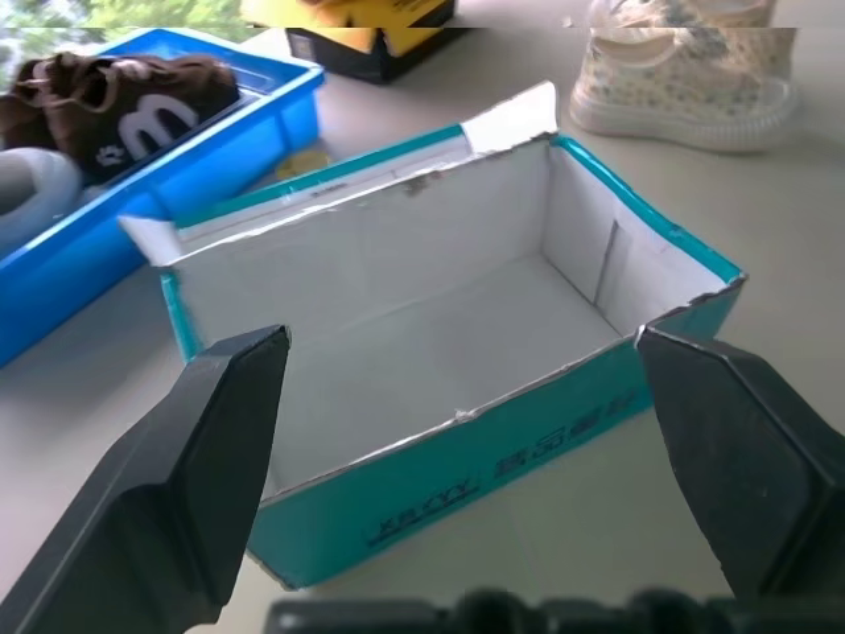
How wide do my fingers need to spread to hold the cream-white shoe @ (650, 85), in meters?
0.074m
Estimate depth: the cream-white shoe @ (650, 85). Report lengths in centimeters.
37.7cm
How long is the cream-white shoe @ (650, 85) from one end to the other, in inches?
6.1in
